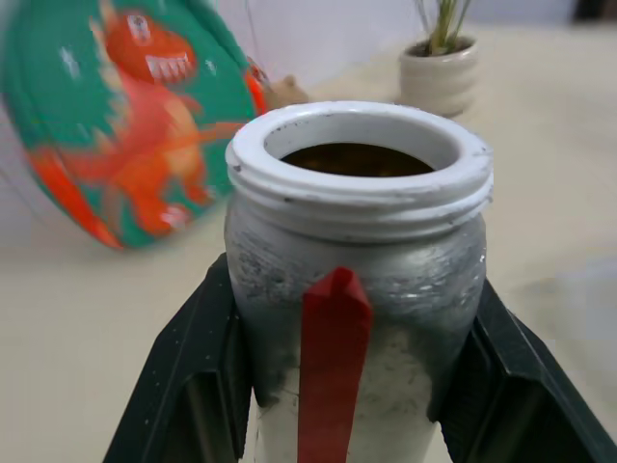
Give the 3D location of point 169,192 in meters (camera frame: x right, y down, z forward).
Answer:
(-0.144, -0.041, 0.389)

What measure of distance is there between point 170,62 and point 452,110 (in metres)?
0.333

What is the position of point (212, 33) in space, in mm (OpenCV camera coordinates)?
(-106, -217, 412)

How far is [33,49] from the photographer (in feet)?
1.061

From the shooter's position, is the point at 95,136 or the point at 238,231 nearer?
the point at 238,231

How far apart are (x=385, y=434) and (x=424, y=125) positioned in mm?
56

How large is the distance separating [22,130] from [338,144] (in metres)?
0.382

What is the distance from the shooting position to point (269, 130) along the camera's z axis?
0.216 ft

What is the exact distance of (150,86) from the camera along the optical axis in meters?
0.376

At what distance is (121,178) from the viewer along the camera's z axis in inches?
14.56

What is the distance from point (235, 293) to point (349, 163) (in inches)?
1.30

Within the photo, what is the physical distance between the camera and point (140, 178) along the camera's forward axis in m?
0.375

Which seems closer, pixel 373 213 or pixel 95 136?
pixel 373 213

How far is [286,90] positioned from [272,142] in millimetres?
456

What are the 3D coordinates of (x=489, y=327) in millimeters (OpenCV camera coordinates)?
(30, 16, 63)

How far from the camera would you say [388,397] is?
0.206 ft

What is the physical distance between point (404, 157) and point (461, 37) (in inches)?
19.44

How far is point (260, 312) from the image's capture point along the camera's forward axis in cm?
6.1

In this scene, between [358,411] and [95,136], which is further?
[95,136]

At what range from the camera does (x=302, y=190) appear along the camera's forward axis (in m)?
0.053

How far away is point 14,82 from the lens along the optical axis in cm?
32.2
